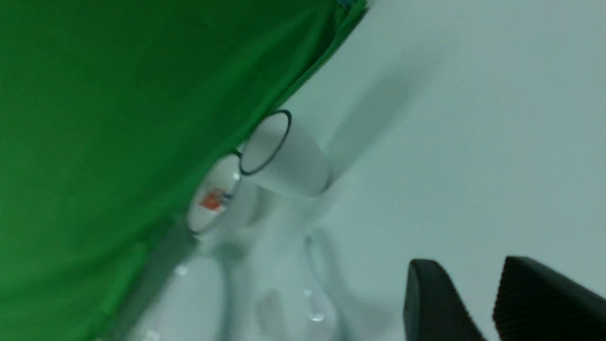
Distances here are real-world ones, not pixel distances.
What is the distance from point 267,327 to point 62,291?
0.520 meters

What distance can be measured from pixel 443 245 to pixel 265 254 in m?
0.230

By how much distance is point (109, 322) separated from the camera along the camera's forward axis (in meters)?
0.754

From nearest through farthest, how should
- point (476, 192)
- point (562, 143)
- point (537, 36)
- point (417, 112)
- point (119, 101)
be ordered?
point (562, 143)
point (476, 192)
point (537, 36)
point (417, 112)
point (119, 101)

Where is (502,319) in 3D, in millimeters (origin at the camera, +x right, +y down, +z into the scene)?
(48, 36, 110)

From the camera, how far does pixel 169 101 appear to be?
0.637 m

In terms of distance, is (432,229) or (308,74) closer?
(432,229)

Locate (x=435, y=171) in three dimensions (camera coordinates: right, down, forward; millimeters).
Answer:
(98, -5, 341)

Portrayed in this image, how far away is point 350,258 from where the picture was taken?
361mm

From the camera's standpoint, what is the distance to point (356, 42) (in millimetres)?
608

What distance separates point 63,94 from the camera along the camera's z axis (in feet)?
1.968

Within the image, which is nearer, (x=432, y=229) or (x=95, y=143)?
(x=432, y=229)

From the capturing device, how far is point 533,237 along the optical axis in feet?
0.816

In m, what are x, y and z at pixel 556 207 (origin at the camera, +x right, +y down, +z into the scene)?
(0.141, 0.017, 0.249)

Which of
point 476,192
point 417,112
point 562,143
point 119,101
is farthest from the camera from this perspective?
point 119,101

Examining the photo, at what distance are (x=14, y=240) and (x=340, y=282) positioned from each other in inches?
23.27

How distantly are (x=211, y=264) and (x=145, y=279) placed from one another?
27.0cm

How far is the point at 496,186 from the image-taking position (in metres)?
0.288

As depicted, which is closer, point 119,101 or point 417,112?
point 417,112

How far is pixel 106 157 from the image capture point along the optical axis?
0.654 metres

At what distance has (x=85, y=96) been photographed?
0.608m

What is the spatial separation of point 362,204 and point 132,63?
0.409 metres

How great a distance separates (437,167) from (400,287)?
3.92 inches
